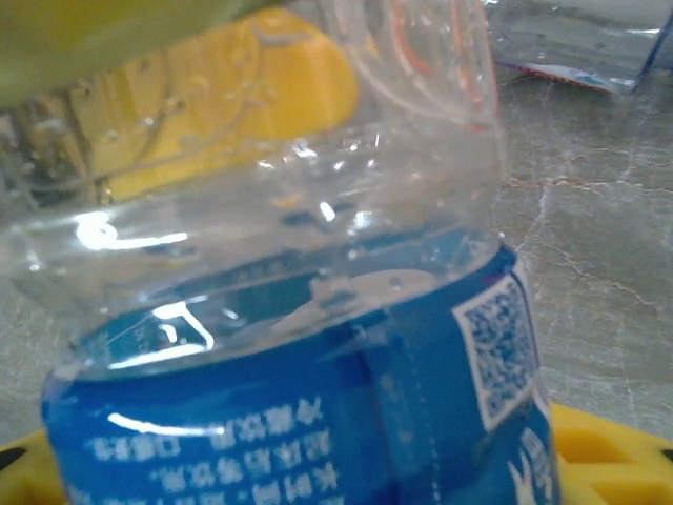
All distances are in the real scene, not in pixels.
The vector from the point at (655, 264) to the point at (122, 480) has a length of 216mm.
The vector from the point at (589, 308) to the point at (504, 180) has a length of 77mm.
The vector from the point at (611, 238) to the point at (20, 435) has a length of 425mm.
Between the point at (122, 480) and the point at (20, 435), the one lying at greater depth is the point at (20, 435).
